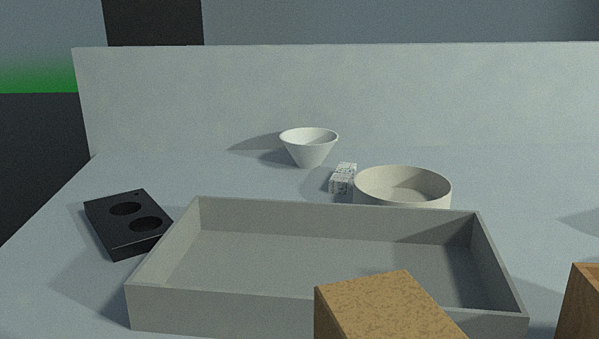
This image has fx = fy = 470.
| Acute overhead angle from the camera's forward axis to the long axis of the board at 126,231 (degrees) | 34 deg |
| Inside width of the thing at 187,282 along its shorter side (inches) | 6 in |
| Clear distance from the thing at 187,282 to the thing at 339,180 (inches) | 4 in |
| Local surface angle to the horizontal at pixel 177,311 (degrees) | 90 deg |
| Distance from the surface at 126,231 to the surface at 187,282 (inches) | 4 in |
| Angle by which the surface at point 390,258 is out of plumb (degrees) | 90 deg |
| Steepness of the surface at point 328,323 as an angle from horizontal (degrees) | 90 deg |
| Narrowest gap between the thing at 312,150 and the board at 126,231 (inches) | 7 in |
